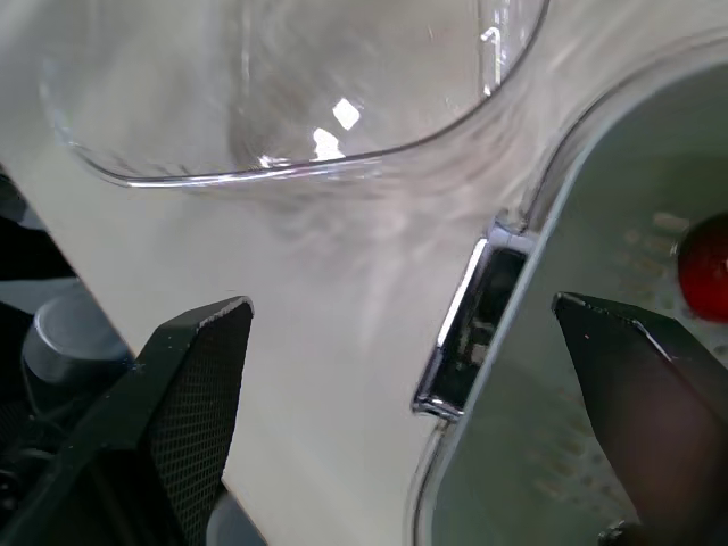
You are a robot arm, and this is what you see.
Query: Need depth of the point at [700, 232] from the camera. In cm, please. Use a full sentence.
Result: From where the picture was taken, the point at [700, 232] is about 12.8 centimetres away.
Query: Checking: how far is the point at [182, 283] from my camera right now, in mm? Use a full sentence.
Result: The distance between the lens and the point at [182, 283] is 220 millimetres.
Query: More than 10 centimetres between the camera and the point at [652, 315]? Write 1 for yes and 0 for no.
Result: 0
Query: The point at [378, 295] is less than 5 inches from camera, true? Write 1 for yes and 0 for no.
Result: 0
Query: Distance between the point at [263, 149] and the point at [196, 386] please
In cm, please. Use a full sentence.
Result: The segment joining the point at [263, 149] and the point at [196, 386] has a length of 15.8 centimetres.
